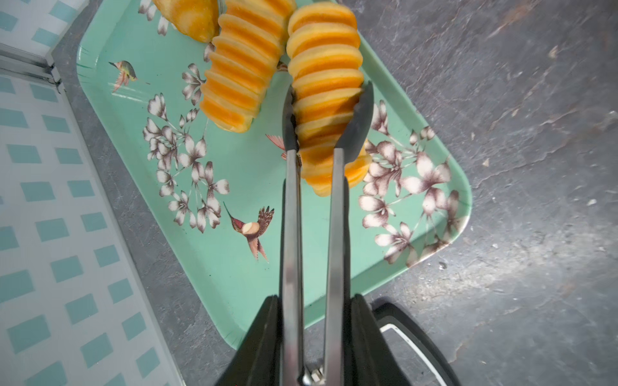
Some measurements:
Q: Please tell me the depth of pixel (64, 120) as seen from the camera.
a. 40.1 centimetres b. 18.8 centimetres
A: a. 40.1 centimetres
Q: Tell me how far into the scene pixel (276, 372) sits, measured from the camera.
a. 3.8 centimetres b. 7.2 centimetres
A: b. 7.2 centimetres
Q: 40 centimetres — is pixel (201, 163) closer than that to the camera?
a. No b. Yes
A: b. Yes
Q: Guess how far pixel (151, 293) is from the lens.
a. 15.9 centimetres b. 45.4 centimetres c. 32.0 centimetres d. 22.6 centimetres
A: c. 32.0 centimetres
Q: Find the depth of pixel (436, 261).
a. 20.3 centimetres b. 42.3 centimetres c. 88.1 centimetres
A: a. 20.3 centimetres
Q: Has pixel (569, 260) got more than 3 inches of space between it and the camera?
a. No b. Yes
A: b. Yes
